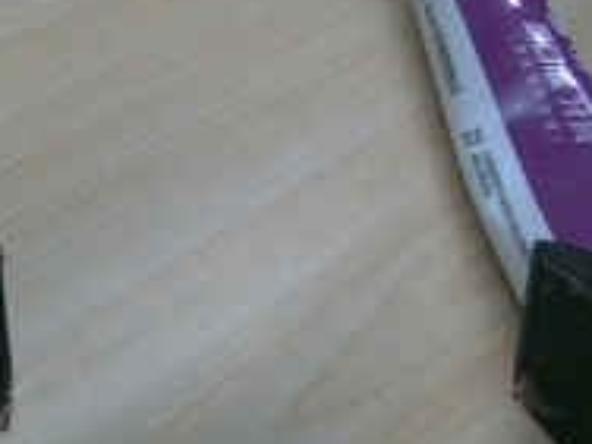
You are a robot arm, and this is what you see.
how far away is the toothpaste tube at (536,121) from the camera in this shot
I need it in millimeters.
169 mm from the camera.
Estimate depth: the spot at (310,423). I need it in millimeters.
135 mm from the camera.
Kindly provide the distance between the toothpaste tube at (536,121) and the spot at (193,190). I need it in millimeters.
They're about 83 mm apart.
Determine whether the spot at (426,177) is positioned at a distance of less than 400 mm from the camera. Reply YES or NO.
YES
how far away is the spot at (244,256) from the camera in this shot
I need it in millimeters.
Looks like 153 mm.
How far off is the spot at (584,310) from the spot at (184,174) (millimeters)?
It's about 100 mm.
